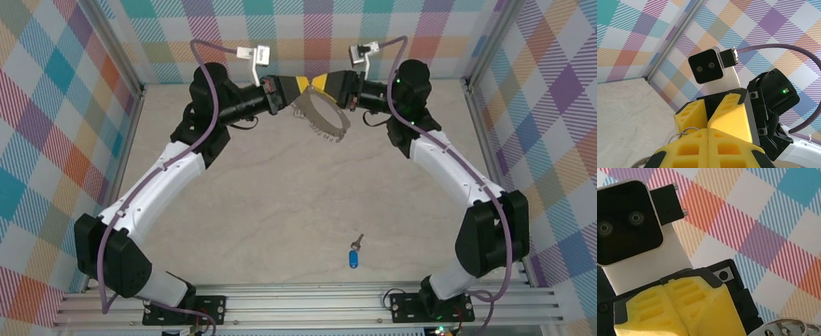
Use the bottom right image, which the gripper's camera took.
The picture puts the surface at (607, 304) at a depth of 17.8 centimeters.
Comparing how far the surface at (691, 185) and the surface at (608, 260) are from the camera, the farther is the surface at (691, 185).
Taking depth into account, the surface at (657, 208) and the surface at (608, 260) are 4.2 centimeters apart.
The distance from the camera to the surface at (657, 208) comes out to 18.6 centimeters.
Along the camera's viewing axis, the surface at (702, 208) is 71.3 centimeters out.
